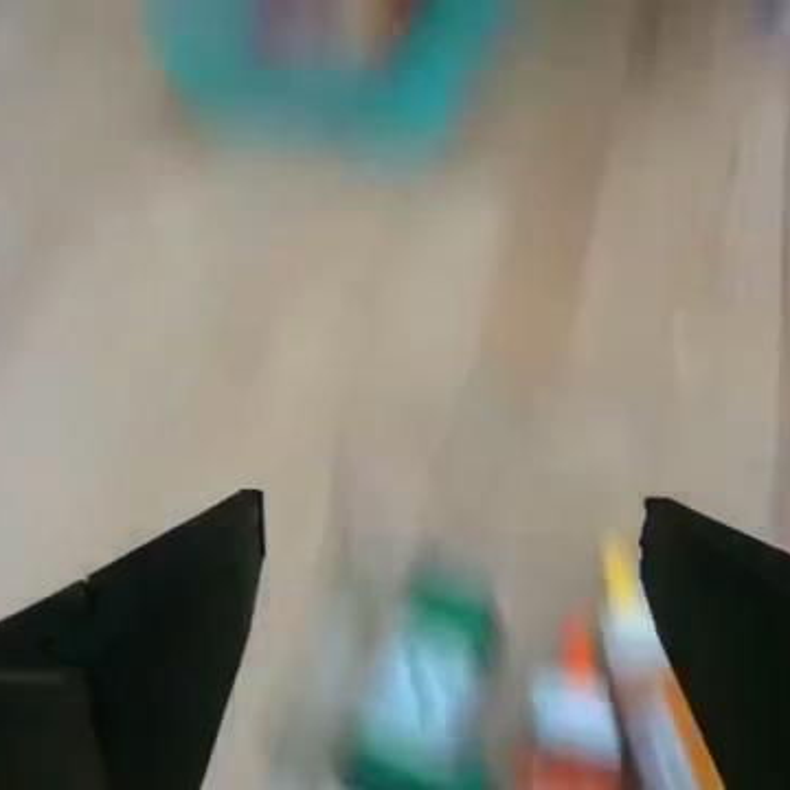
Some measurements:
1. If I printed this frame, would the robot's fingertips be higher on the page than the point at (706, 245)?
no
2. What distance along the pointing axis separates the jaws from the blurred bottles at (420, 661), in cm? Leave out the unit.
12.1
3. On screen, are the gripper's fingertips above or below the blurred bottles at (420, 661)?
above
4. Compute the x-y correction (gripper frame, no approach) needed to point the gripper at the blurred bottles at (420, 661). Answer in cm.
0.4 to the right, then 12.8 down
